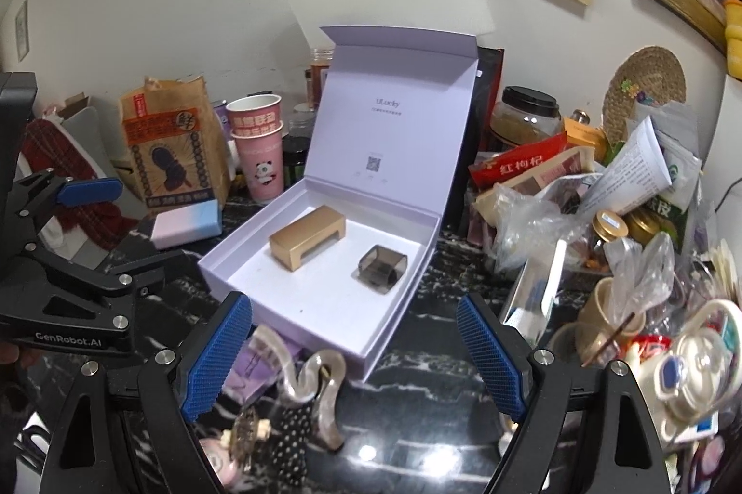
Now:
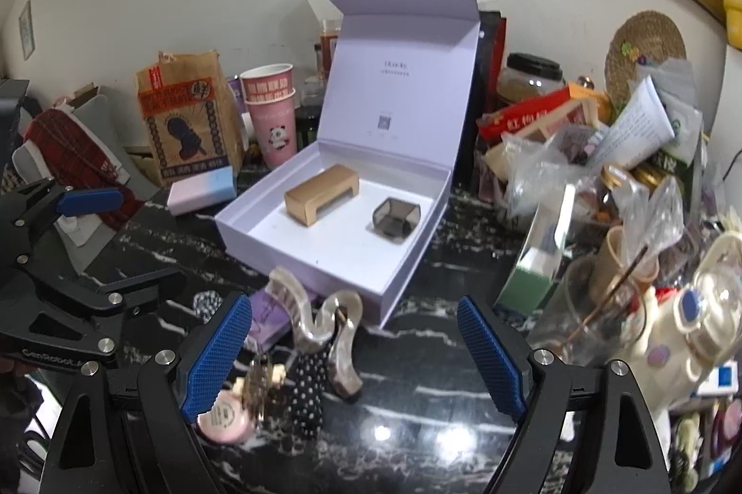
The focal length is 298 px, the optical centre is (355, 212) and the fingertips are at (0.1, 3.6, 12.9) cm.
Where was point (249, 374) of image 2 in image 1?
[235, 426]
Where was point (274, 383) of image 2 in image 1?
[260, 437]
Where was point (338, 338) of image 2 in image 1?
[321, 396]
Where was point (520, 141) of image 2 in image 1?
[513, 195]
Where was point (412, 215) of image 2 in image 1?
[399, 265]
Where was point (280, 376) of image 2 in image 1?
[265, 431]
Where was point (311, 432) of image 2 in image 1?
[296, 481]
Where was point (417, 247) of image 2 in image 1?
[403, 298]
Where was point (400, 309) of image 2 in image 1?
[383, 363]
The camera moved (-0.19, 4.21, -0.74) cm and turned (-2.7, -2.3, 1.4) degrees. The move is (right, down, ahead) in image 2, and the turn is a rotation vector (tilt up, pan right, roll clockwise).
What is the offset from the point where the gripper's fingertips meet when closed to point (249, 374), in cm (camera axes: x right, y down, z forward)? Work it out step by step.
In image 1: (235, 426)
Lens distortion: too large to triangulate
Depth by eye ≈ 20.2 cm
Right of the camera ≈ -8.5 cm
Down from the camera ≈ 13.0 cm
Offset = (right, down, depth) - fingertips = (-8.5, 13.0, 20.2) - (0.1, 3.6, 12.9) = (-8.6, 9.4, 7.3) cm
Would the fingertips close on that exact spot? no
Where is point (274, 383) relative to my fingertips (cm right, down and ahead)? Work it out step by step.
In image 1: (260, 437)
Lens distortion: too large to triangulate
Depth by eye ≈ 20.1 cm
Right of the camera ≈ -6.4 cm
Down from the camera ≈ 13.5 cm
Offset = (right, down, depth) - fingertips = (-6.4, 13.5, 20.1) - (0.1, 3.6, 12.9) = (-6.5, 9.9, 7.2) cm
Would the fingertips close on that exact spot? no
